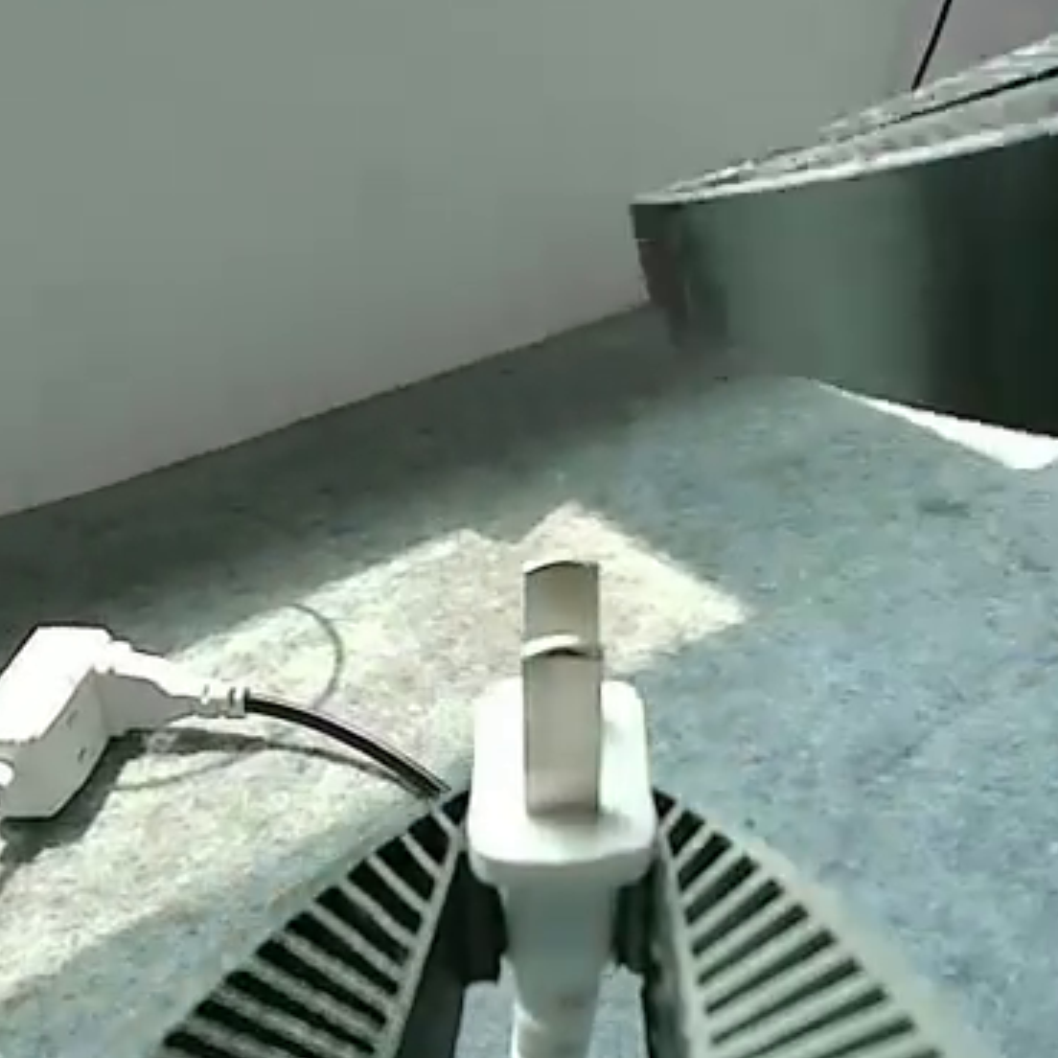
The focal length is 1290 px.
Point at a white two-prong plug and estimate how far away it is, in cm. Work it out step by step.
Pixel: (564, 751)
Opposite edges: (467, 828), (654, 828)
Size in the image = 654 − 467 = 187 px
True size ≈ 1.7 cm
Distance from the camera = focal length × true size / size in the image = 1290 × 1.7 / 187 = 11.7 cm
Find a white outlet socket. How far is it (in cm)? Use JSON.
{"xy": [47, 725], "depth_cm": 31.2}
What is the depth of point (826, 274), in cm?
9.4
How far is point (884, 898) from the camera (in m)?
0.29
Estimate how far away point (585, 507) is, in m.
0.45
